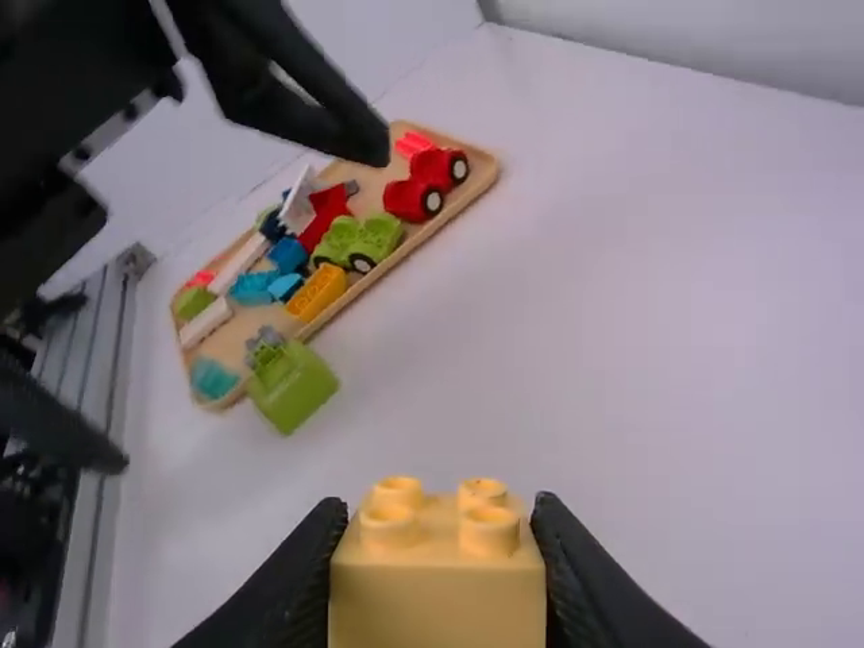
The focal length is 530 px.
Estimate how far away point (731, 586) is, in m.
0.235
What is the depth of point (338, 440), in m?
0.401
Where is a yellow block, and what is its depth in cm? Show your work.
Position in the image: (438, 574)
Opposite edges: (331, 562), (542, 562)
Size in the image = 542 - 331 = 211 px
Physical size: about 3.0 cm
Distance = focal length * physical size / size in the image = 530 * 3.0 / 211 = 7.5 cm
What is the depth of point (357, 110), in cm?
16.1
